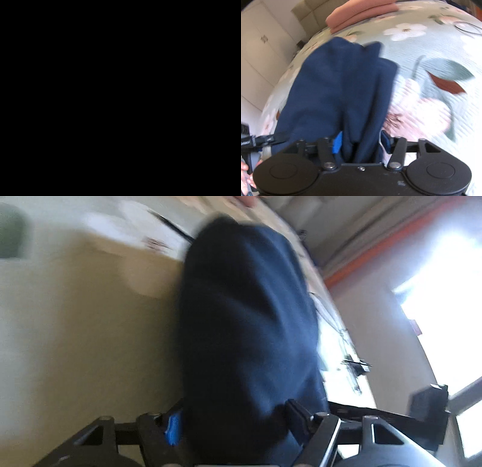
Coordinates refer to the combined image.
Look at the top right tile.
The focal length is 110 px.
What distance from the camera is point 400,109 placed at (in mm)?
200

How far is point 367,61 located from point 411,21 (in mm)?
470

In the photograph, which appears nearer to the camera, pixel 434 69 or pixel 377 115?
pixel 377 115

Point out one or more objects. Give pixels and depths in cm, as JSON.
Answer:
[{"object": "folded pink blanket", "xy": [361, 13], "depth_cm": 65.1}, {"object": "bedspread", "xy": [429, 93], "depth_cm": 19.0}]

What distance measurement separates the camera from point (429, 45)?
0.863ft

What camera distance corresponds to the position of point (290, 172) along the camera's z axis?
0.142 ft

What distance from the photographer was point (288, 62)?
1.547 metres

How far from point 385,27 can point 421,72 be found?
383 mm

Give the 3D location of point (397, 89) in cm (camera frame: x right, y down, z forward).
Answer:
(7.2, -3.2, 22.7)

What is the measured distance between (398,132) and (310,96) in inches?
6.17

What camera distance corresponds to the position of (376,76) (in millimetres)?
165

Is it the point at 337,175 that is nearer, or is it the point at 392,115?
the point at 337,175

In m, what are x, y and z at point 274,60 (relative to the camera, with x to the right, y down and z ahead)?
(-1.428, -0.726, 1.291)

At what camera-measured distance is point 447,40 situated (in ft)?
0.802

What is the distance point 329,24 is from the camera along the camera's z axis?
72.9cm

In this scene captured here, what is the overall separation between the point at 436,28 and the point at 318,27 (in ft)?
4.839

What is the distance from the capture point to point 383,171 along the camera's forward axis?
0.053m

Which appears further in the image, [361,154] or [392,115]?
[392,115]
